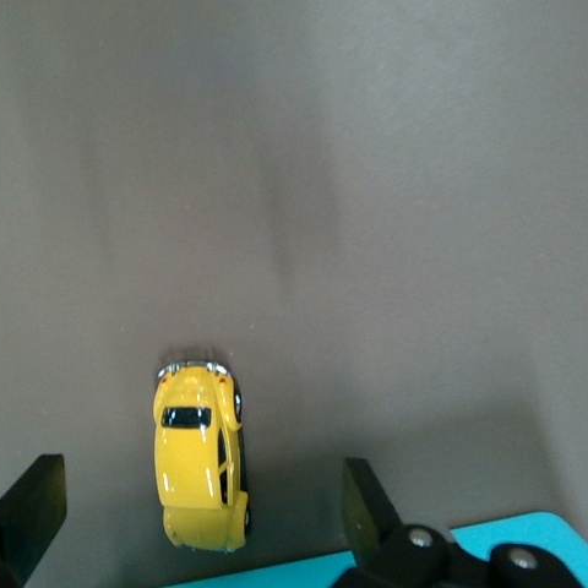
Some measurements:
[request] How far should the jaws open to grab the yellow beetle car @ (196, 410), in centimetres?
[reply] approximately 4.7 centimetres
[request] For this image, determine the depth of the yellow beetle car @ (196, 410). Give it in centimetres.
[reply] approximately 24.7 centimetres
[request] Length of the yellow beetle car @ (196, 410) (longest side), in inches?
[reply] approximately 4.0 inches
